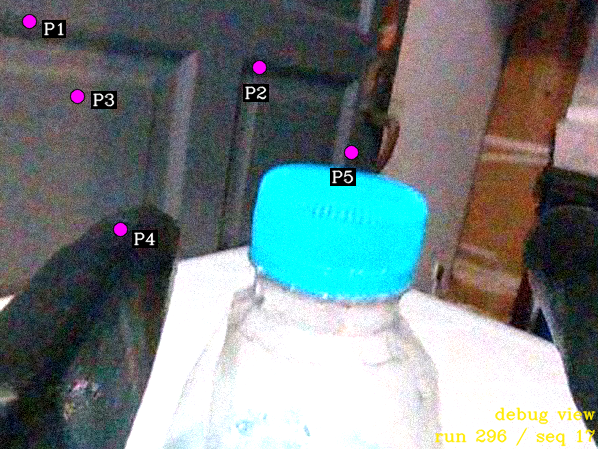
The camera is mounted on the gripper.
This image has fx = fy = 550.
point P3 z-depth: 49.2 centimeters.
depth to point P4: 8.4 centimeters.
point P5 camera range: 84.8 centimeters.
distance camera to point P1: 44.0 centimeters.
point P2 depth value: 65.2 centimeters.
